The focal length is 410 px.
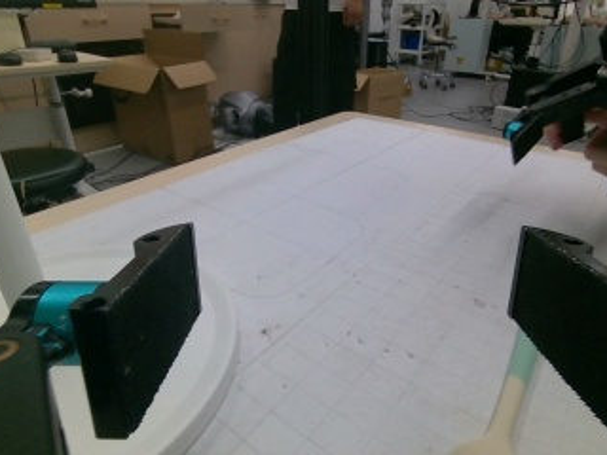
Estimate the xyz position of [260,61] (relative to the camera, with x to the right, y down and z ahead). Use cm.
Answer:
(-33.5, -131.0, 325.7)

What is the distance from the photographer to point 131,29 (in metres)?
2.552

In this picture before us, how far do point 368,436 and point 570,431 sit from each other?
9.8cm

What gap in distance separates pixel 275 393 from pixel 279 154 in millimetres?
382

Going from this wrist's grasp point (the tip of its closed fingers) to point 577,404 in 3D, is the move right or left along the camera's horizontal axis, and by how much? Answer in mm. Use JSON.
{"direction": "right", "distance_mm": 129}

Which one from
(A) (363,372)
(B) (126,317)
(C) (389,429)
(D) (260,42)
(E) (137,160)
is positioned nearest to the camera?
(B) (126,317)

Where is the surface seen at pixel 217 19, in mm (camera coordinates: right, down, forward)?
(-565, -1365, 2711)

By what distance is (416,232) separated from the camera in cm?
36.5

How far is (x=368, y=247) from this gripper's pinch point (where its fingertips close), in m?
0.234

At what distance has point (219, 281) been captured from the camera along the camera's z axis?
289 mm

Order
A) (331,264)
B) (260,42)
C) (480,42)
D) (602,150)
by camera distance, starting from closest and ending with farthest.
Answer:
(331,264) → (602,150) → (260,42) → (480,42)

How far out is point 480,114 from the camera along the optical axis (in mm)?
3445

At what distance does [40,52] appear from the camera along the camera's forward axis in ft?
4.616

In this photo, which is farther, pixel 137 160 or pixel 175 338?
pixel 137 160

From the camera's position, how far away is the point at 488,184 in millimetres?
459

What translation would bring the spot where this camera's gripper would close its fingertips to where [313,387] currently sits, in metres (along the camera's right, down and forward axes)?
(-0.007, 0.078, 0.105)

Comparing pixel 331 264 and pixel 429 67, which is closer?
pixel 331 264

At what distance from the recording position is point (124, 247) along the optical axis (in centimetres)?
32.4

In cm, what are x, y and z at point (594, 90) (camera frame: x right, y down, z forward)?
(22.9, -10.8, 31.5)

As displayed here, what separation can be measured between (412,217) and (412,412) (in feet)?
0.720

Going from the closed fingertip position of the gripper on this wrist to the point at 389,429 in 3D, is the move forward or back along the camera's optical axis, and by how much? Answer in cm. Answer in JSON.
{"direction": "forward", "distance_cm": 8.3}

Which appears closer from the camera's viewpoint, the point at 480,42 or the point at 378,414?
the point at 378,414

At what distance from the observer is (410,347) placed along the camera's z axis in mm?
243

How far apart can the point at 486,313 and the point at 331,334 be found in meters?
0.106

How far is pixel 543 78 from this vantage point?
9.356 ft

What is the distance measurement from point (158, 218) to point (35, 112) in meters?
1.706

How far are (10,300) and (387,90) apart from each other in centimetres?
312.6
